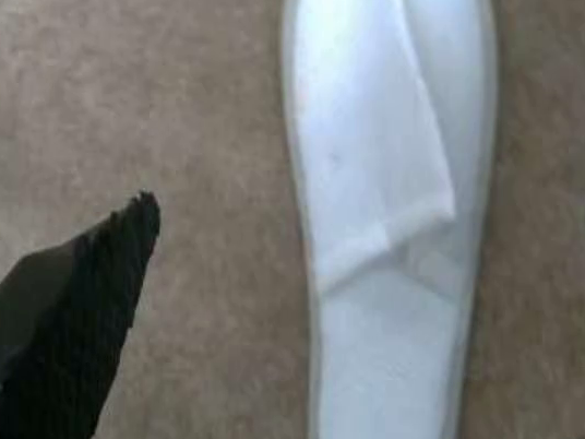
[request] Is pixel 330,98 or is pixel 3,92 the farther one from the camera? Format: JSON
[reply] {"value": "pixel 3,92"}
[request] How far from the camera would you say pixel 24,332 is? (Unit: cm) Format: JSON
[reply] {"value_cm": 8.3}
[request] I'm wondering how far pixel 3,92 is from pixel 330,98. (Unit: cm) Format: JSON
[reply] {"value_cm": 20.7}
